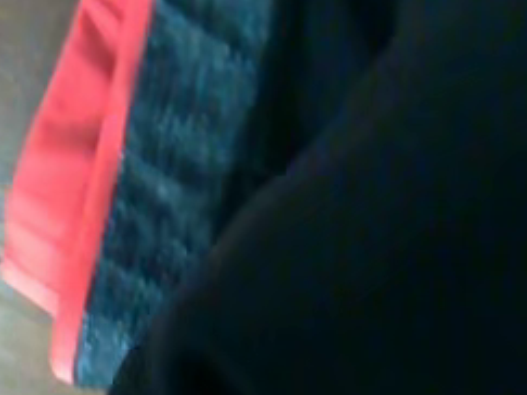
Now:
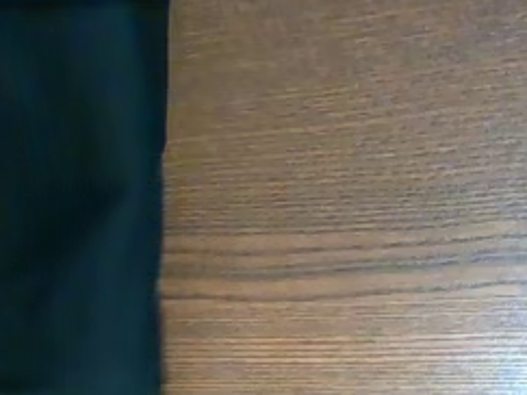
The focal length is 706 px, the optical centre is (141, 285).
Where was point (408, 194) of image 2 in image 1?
out of view
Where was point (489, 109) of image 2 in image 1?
out of view
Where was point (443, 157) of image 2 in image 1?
out of view
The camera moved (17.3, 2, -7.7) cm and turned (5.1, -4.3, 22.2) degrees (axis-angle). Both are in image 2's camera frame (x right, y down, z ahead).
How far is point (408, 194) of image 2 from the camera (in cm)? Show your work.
Match in image 1: out of view, so can't triangulate
Depth ≈ 26.2 cm
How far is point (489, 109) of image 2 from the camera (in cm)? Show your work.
Match in image 1: out of view, so can't triangulate
Depth ≈ 24.6 cm
